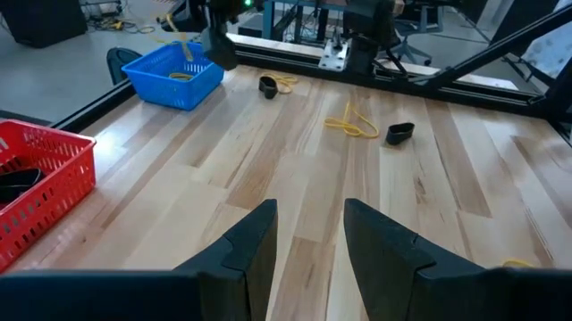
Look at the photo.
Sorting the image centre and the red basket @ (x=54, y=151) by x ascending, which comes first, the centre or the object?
The object
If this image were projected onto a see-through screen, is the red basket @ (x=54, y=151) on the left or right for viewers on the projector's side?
Left
